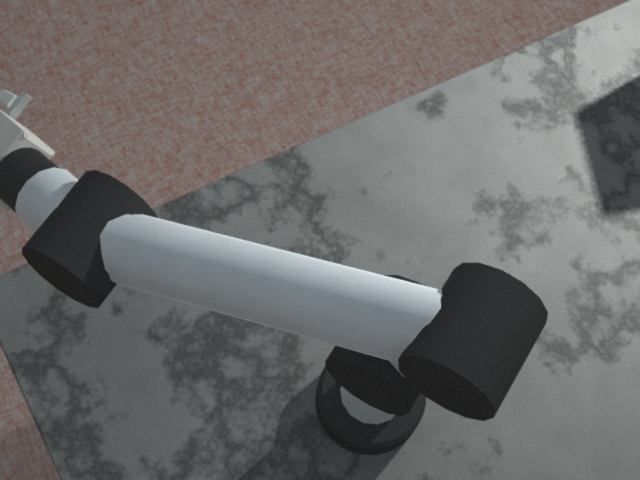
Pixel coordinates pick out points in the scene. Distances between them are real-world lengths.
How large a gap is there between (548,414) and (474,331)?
1.084ft

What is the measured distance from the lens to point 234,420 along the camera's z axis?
3.230ft

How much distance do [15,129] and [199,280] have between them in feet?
0.805

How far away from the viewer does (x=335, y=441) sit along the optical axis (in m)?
0.976

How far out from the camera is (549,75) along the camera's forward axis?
1.173 m

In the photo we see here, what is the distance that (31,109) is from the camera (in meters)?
2.148

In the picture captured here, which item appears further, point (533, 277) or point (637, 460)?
point (533, 277)

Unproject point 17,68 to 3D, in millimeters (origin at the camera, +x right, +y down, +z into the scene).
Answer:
(-627, -355, 2186)

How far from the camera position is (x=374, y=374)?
797 mm

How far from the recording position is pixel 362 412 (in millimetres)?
933

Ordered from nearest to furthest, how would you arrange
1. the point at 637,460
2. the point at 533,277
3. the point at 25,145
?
the point at 25,145
the point at 637,460
the point at 533,277

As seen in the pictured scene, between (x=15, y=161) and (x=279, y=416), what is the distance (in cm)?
33.4

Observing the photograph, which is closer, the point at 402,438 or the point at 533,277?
the point at 402,438

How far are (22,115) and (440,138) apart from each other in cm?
125.7

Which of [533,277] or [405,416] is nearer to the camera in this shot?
[405,416]

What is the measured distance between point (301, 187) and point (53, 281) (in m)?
0.312

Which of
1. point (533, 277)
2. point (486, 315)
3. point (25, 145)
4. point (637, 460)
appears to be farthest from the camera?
point (533, 277)

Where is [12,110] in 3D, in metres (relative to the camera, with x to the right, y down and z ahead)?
(-0.278, -0.117, 0.954)

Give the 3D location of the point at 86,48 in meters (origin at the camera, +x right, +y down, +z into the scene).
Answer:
(-0.491, -0.403, 2.219)

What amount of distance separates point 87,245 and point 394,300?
0.248 meters

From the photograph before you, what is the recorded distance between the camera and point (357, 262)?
1061 mm

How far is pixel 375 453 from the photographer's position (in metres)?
0.972

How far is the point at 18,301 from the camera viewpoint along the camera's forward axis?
1.017 meters
